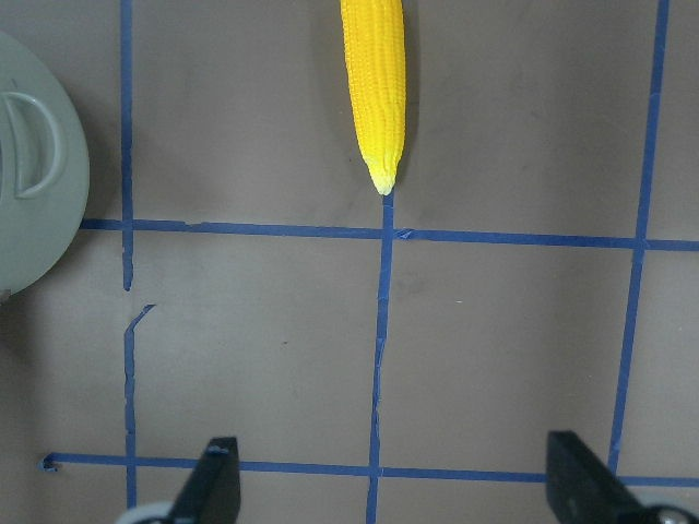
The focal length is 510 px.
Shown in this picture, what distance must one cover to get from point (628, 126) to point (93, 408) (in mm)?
574

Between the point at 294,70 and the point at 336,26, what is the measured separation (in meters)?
0.05

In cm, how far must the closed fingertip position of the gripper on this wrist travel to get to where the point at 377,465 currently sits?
37.4

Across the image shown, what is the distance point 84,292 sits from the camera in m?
0.48

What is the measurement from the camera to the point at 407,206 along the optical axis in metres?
0.47

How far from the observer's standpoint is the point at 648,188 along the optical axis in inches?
18.34

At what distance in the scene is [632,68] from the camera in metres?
0.45

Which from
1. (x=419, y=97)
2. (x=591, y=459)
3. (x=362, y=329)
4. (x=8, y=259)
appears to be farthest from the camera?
(x=362, y=329)

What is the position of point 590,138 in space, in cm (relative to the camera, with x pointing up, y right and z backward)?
(11.5, 21.8, -46.0)

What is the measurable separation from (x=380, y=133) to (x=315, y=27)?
0.12 meters

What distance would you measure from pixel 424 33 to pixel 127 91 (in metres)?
0.27

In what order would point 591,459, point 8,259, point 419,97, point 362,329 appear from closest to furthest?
1. point 591,459
2. point 8,259
3. point 419,97
4. point 362,329

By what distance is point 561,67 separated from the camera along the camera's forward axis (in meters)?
0.45

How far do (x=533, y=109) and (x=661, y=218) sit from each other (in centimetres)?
15.8

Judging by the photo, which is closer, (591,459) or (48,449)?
(591,459)

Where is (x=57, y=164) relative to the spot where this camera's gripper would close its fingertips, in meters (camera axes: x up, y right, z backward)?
(0.127, -0.215, -0.188)

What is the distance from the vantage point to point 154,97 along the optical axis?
18.00 inches

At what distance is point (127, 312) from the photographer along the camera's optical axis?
19.09 inches

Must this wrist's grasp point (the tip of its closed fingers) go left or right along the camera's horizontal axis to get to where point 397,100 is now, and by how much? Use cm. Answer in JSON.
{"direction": "right", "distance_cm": 2.6}

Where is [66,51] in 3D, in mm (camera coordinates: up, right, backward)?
(190, -255, -452)

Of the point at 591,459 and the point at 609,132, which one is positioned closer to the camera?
the point at 591,459

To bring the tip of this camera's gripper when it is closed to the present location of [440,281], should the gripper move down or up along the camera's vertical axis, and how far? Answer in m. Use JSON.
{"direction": "up", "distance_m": 0.042}

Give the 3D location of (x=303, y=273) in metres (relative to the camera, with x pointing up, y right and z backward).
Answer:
(-0.009, -0.045, -0.479)

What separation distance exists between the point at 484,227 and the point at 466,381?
150 mm

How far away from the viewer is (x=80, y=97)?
1.500ft

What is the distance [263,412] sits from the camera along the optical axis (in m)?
0.50

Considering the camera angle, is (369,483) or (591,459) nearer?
(591,459)
